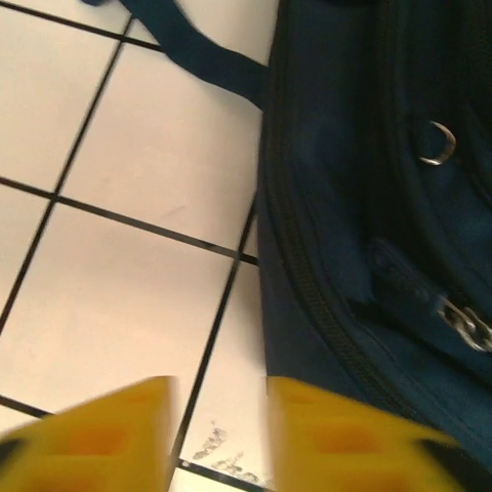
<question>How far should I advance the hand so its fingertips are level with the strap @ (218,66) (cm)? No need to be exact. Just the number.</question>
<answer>18</answer>
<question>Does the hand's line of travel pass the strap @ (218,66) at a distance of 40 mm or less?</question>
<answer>No.</answer>
